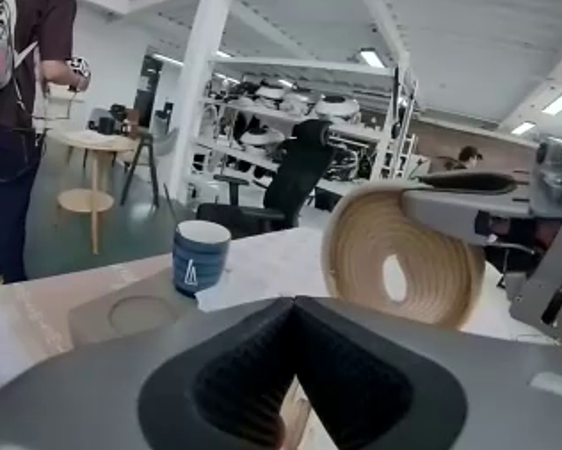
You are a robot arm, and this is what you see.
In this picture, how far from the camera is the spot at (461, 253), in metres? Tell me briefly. Estimated at 0.2 metres.
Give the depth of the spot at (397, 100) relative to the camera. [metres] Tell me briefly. Looks like 1.4 metres.
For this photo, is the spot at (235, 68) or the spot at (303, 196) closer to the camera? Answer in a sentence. Pretty sure it's the spot at (303, 196).
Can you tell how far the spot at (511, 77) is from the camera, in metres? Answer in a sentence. I'd say 2.5 metres.
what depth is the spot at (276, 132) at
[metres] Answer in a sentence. The camera is 2.4 metres from the spot at (276, 132).
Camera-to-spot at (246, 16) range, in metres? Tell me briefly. Depth: 2.9 metres.
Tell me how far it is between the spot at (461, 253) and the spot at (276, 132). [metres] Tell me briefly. Straight line: 2.4 metres.
